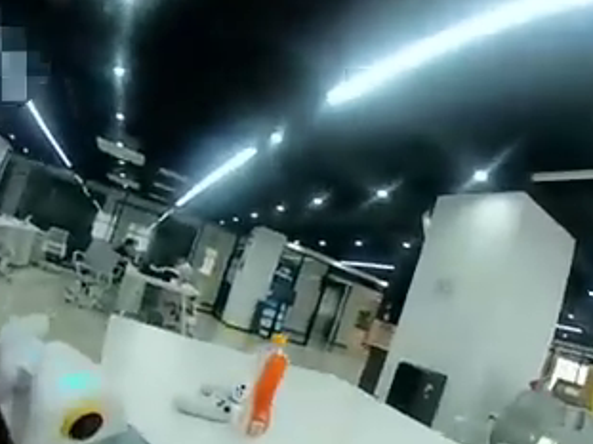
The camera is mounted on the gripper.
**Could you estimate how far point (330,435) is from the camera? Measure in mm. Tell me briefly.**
Point (330,435) appears at a camera distance of 912 mm.

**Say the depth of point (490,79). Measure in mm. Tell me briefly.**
Looking through the camera, point (490,79) is about 2338 mm away.

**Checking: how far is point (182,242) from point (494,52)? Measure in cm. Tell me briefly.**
Taking depth into account, point (182,242) and point (494,52) are 529.1 cm apart.

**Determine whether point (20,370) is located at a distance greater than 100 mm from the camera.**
yes

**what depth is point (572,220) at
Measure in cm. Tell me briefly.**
The range from the camera to point (572,220) is 325.8 cm.

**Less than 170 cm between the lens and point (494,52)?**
no

